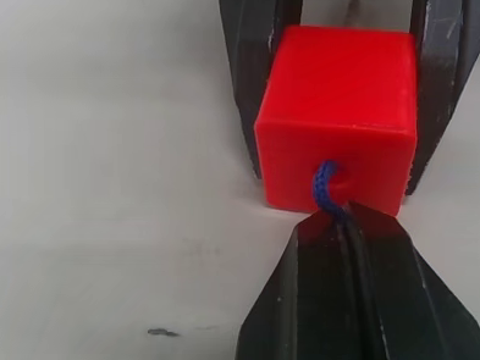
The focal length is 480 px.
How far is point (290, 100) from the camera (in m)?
0.094
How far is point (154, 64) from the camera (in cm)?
13.4
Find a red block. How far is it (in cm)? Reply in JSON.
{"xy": [340, 101], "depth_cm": 9.3}
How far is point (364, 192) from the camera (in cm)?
10.0
